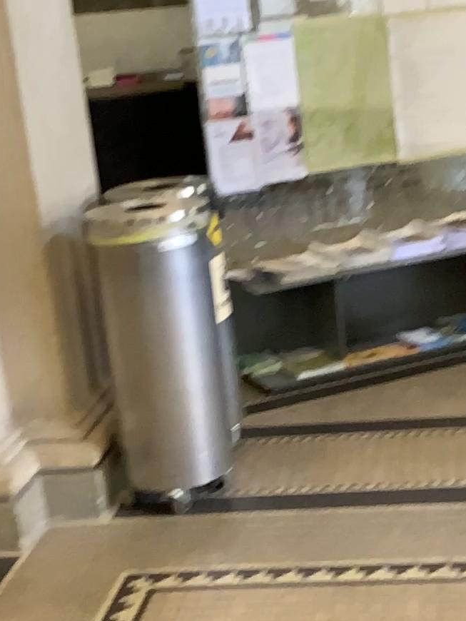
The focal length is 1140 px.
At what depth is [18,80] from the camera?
3.35 metres

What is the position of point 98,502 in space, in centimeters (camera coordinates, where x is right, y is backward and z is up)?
(-40, -350, -58)

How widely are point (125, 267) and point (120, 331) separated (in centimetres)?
20

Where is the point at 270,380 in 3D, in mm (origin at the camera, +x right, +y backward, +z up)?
(144, -4436, -269)

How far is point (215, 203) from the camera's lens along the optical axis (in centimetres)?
458

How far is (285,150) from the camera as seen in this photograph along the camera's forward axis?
4.63 m

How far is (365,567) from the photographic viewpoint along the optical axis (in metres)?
2.96

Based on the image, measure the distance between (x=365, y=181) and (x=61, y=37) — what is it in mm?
1761

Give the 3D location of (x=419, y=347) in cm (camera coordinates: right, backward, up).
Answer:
(76, -460, -15)

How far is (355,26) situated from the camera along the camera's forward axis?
4615 mm

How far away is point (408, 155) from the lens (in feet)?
15.8

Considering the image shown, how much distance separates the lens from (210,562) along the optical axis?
3.09 metres

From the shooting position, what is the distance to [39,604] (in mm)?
2997

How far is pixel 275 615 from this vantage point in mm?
2780
